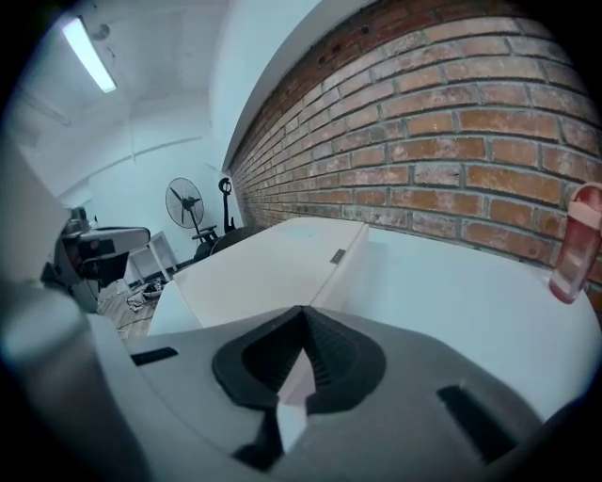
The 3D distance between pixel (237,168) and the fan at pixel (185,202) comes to 3.1 feet.
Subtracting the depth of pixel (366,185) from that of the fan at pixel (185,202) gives 4.2 feet.
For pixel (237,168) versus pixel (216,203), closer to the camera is pixel (237,168).
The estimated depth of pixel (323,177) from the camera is 1.8 feet.
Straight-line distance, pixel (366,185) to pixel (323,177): 0.6 feet.
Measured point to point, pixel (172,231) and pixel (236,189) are 4.3 feet apart.
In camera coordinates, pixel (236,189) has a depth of 6.8 feet.
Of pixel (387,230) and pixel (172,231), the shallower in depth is pixel (387,230).
